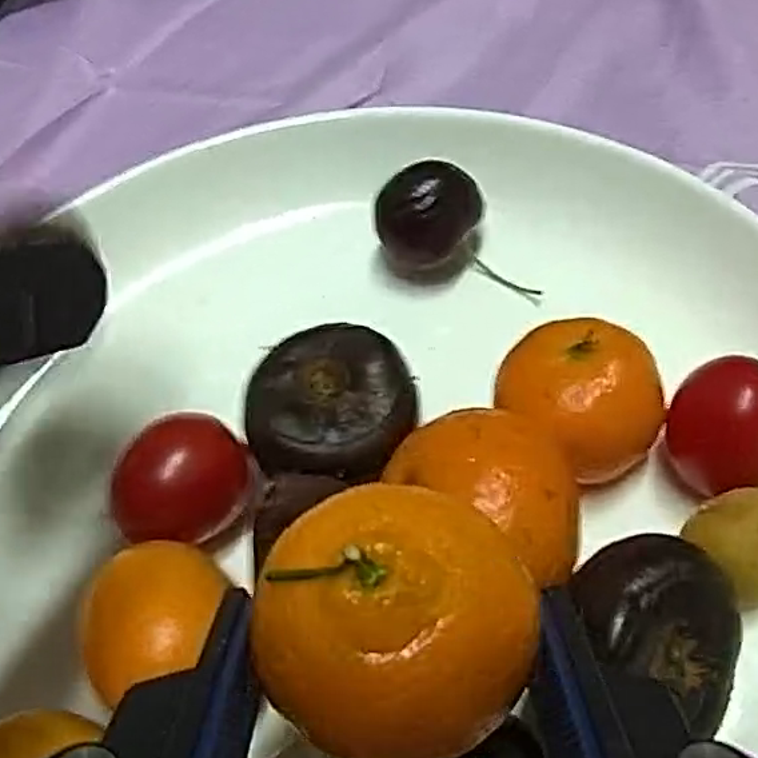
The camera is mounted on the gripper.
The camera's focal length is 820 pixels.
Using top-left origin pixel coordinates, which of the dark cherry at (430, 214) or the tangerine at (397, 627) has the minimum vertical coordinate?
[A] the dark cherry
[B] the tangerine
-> A
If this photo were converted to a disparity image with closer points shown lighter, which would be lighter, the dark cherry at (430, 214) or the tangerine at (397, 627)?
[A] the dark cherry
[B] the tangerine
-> B
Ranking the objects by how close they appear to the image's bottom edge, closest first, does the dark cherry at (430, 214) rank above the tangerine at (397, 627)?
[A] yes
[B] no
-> B
